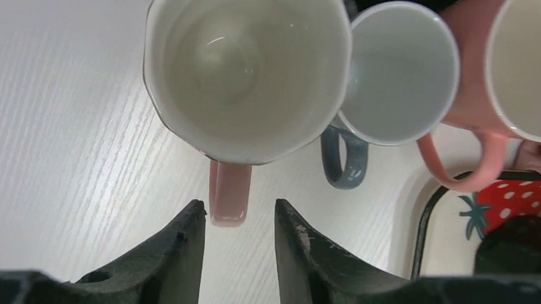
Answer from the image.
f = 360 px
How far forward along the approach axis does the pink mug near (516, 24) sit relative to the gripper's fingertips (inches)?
4.4
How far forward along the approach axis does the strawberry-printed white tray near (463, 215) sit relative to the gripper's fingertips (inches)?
2.7
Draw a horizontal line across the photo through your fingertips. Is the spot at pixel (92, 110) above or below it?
above
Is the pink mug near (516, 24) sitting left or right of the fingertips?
right
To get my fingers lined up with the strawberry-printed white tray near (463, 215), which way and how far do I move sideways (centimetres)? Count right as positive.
18.3
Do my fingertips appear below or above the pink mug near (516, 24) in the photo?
below
